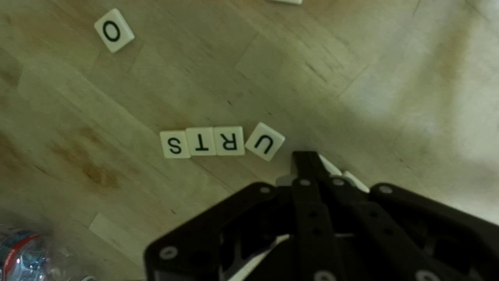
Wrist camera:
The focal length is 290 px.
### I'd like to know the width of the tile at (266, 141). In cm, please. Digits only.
1.8

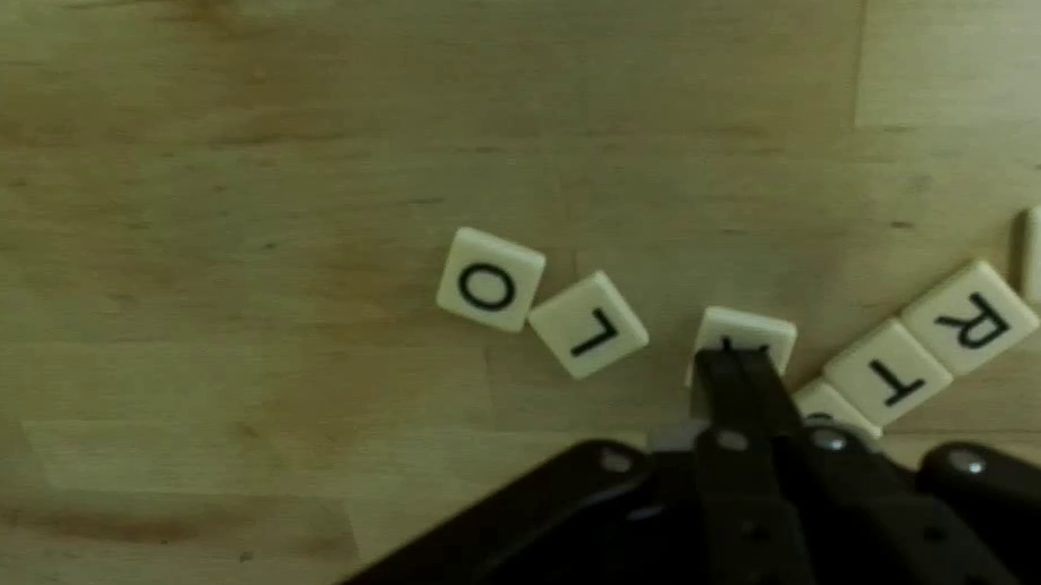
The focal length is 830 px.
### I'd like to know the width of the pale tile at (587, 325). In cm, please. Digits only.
1.9

